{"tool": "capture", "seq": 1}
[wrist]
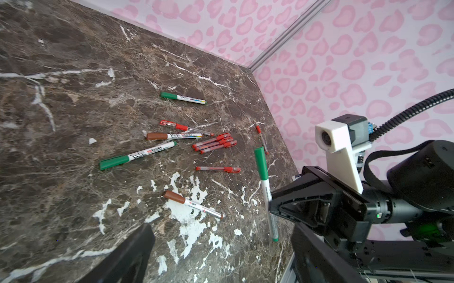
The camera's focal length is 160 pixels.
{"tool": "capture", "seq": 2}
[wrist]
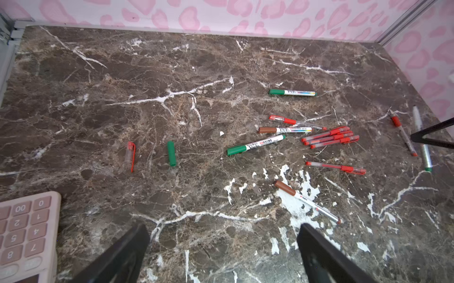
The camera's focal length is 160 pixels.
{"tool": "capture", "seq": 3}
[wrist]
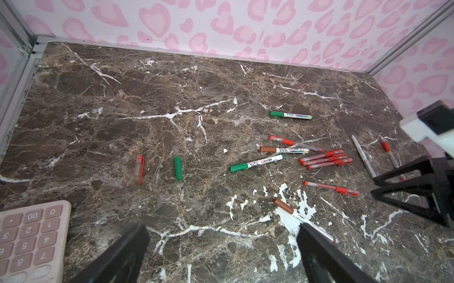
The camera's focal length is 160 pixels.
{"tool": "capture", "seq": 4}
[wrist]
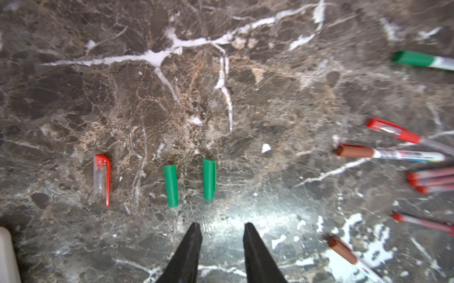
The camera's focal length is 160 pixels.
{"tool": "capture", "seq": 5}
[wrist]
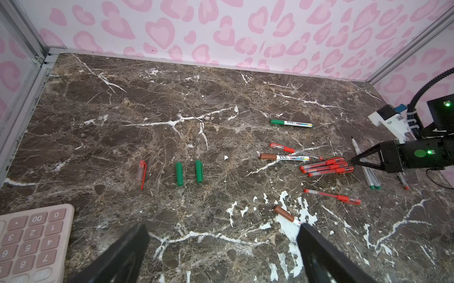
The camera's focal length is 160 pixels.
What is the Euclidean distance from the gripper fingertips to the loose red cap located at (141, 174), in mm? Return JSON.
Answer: {"answer_mm": 248}
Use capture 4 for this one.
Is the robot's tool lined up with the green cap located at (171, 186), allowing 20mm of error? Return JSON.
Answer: {"answer": false}
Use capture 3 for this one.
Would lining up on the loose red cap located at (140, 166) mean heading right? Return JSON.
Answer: {"answer": false}
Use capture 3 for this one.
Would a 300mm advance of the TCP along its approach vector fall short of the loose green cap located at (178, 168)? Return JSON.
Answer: {"answer": false}
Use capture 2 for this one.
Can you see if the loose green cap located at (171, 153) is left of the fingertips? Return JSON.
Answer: {"answer": true}
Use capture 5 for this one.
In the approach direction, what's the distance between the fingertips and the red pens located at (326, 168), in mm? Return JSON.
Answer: {"answer_mm": 269}
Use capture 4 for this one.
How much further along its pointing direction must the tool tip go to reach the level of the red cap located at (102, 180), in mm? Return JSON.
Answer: {"answer_mm": 66}
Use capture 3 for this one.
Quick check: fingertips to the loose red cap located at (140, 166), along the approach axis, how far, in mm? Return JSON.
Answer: {"answer_mm": 180}
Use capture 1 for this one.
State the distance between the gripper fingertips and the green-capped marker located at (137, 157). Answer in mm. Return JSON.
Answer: {"answer_mm": 239}
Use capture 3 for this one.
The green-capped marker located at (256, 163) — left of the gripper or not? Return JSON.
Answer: {"answer": false}
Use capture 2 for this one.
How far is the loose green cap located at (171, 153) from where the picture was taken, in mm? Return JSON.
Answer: {"answer_mm": 284}
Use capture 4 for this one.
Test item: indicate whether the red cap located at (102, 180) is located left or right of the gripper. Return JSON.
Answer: {"answer": "left"}
